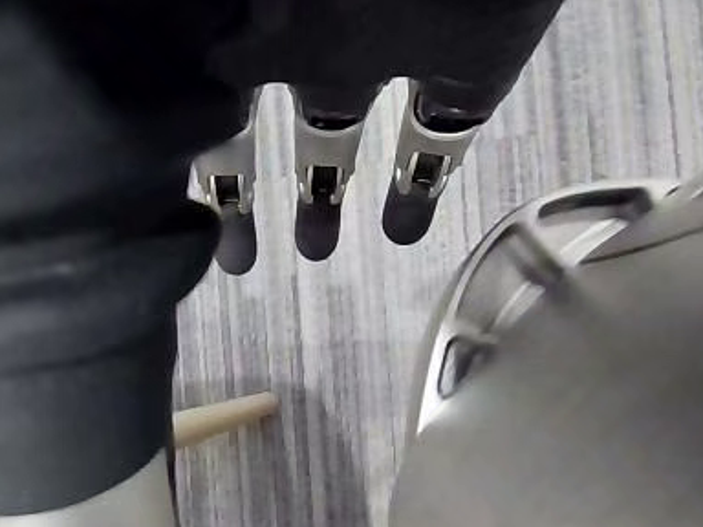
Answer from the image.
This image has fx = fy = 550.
Estimate the true distance between point (354, 145) and point (687, 328). Use inches. Leave out the unit. -> 3.5
How far is point (650, 366) from me, looking through this camera? Use inches. Leave out the unit. -> 3.5
How far off is point (665, 447) from whoever took this picture? Use inches. Leave out the unit. -> 3.1
Depth ordering question: point (570, 44) in front of point (687, 328) relative to the camera? -> no
How far is point (354, 145) from where the picture was taken? Use inches. Leave out the unit. -> 5.9
What distance is there between point (665, 447) and point (570, 44)? Use inches. Leave out the unit. -> 24.7
depth from camera for point (531, 282)
Use inches. Leave out the unit. -> 6.0
How far from the camera would you say point (379, 399) is? Use inches. Leave out the unit. -> 23.1
